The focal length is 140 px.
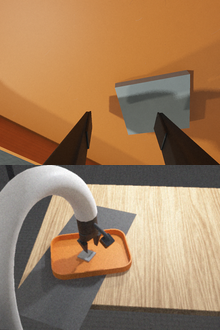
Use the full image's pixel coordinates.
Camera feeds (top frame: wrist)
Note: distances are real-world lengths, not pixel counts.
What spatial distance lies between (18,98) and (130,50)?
0.105 meters

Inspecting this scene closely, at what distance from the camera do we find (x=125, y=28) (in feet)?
0.298

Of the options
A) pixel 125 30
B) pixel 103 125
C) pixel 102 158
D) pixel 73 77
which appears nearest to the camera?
pixel 125 30

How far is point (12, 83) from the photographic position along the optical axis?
0.119 meters

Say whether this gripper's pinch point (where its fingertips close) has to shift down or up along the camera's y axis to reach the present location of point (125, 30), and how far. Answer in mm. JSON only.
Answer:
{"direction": "up", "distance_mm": 60}

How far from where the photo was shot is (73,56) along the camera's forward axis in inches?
4.06

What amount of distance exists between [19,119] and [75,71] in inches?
3.23

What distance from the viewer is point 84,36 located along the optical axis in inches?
3.75

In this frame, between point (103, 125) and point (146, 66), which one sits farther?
point (103, 125)

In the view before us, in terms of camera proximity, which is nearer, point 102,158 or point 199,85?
point 199,85

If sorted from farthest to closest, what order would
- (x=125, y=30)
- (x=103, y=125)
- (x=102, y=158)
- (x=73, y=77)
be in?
(x=102, y=158) > (x=103, y=125) > (x=73, y=77) > (x=125, y=30)

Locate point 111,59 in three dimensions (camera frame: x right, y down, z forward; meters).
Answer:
(0.001, -0.016, 0.102)

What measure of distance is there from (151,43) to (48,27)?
68 mm

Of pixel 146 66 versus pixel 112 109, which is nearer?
pixel 146 66

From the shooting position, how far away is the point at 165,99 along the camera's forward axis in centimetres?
10.8

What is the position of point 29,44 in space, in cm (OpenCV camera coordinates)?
(-5.6, -2.6, 10.1)

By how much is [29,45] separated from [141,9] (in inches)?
3.09

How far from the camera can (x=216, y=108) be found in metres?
0.117

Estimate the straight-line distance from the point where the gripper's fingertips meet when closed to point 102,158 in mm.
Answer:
85

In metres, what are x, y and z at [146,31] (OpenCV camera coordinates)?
(0.023, -0.032, 0.091)

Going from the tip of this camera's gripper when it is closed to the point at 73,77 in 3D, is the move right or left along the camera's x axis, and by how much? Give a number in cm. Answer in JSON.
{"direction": "left", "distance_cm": 3.8}

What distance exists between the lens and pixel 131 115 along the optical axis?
119 millimetres

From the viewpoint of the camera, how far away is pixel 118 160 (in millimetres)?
163

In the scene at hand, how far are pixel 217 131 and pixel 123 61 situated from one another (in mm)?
109

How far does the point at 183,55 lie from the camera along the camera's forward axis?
0.097 meters

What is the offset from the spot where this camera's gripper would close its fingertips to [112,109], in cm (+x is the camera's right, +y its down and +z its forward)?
(-0.7, -0.4, 2.0)

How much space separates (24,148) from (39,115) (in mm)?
34
